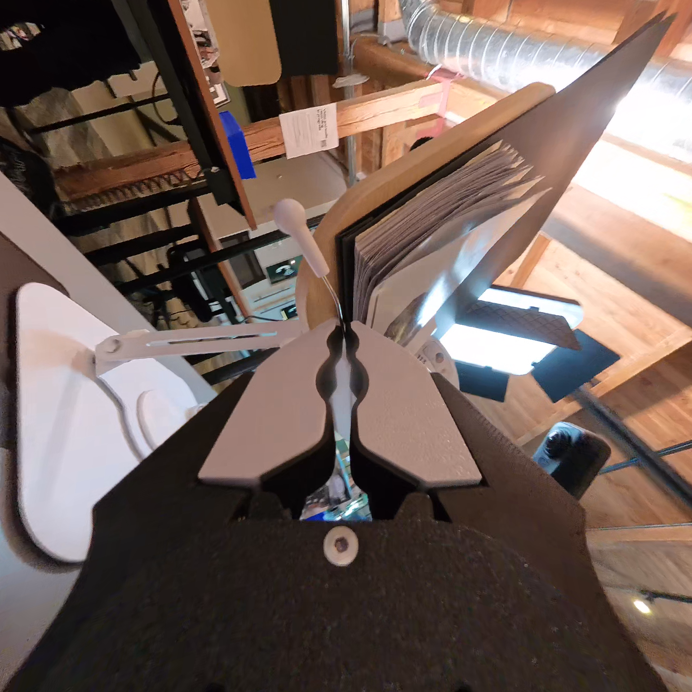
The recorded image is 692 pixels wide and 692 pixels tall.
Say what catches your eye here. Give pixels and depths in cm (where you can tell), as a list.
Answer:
- bright light panel [498,337]
- wooden book stand [378,194]: 12.7 cm
- instruction booklet [442,228]: 13.4 cm

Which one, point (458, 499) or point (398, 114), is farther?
point (398, 114)

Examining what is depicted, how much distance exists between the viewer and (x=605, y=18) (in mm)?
1782

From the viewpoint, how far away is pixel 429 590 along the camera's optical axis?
4.4cm

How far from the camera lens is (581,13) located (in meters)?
1.873

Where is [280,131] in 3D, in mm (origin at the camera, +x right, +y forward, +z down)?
(-475, 2106, -1554)

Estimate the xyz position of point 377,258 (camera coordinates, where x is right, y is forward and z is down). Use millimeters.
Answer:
(14, 123, -37)

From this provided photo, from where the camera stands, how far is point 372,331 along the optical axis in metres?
0.116

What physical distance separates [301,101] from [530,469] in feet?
21.101

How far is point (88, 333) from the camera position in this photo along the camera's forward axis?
0.208 m

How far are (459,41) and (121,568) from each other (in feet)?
9.165

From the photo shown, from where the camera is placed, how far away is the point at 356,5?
3.296m

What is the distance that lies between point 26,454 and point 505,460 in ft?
0.624

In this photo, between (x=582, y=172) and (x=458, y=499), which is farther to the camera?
(x=582, y=172)

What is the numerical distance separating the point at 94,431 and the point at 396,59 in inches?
150.42

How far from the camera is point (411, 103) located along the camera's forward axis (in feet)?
7.793

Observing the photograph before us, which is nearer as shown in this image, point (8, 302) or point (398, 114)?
point (8, 302)

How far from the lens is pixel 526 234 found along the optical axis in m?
0.402
